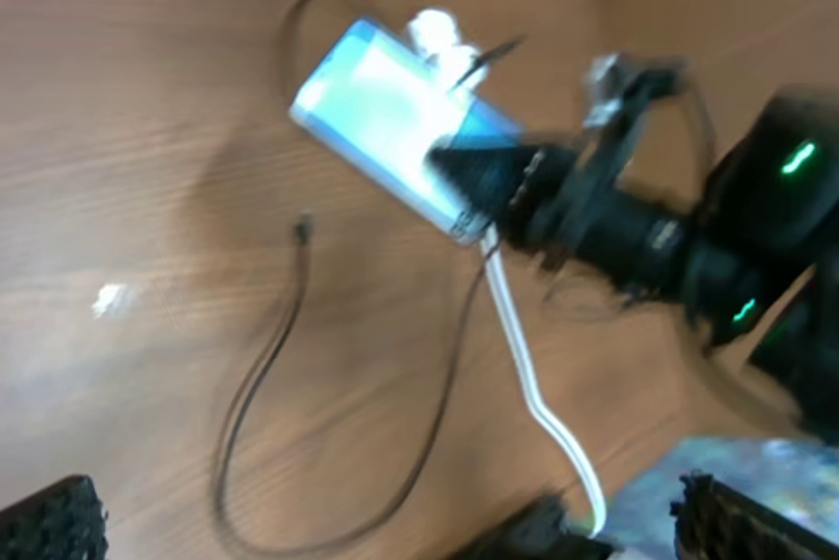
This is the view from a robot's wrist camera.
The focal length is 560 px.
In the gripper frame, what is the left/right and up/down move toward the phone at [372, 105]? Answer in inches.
left 0.1 and up 1.3
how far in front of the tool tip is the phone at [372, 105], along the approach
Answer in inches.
12.4
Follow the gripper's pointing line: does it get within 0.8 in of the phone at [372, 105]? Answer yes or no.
No.
